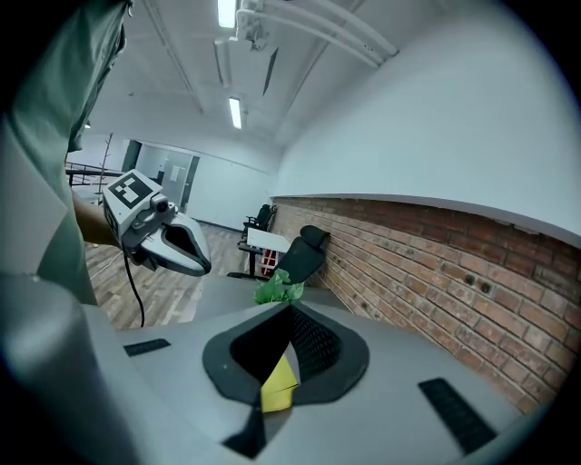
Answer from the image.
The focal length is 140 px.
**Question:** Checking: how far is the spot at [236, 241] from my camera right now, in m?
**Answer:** 3.492

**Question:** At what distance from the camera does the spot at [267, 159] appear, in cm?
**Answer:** 399.3

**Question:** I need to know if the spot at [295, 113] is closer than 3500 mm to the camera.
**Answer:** Yep

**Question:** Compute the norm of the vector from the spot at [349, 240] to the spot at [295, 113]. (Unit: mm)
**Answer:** 2800

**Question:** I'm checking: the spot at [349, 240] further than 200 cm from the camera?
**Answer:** Nope

